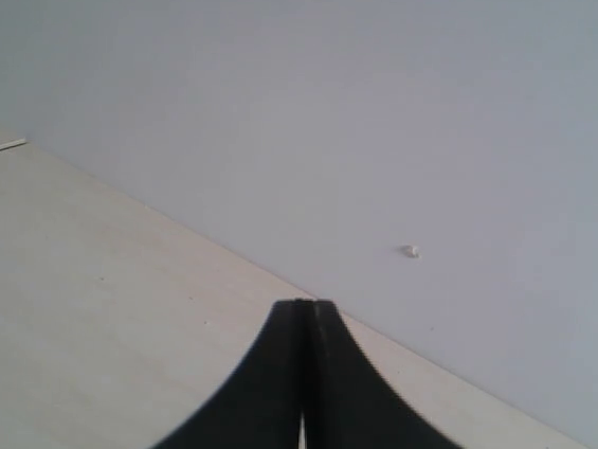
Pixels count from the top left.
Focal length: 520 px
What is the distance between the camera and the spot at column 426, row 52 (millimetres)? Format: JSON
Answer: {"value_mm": 551}
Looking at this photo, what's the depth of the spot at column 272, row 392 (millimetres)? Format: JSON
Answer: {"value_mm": 80}
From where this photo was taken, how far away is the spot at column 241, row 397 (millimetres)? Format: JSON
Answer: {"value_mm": 78}
